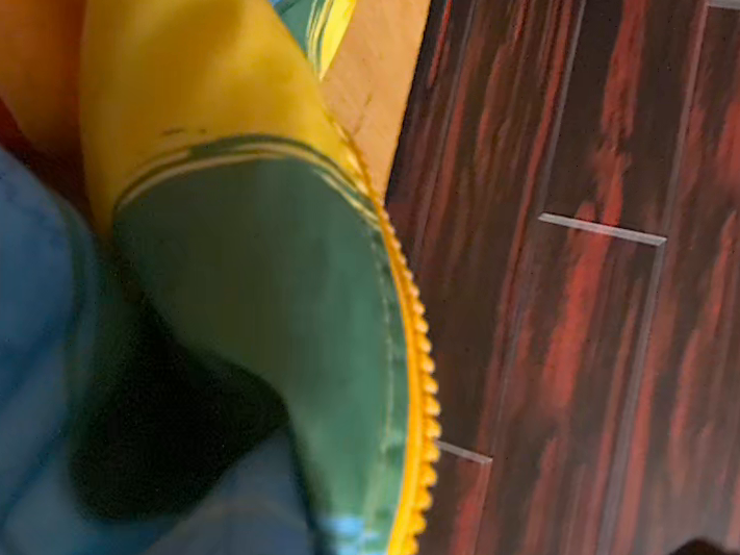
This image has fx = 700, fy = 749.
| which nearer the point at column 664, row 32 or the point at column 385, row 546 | The point at column 385, row 546 |
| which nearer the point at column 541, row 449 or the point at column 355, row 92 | The point at column 355, row 92 |
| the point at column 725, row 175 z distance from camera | 66.0 centimetres |
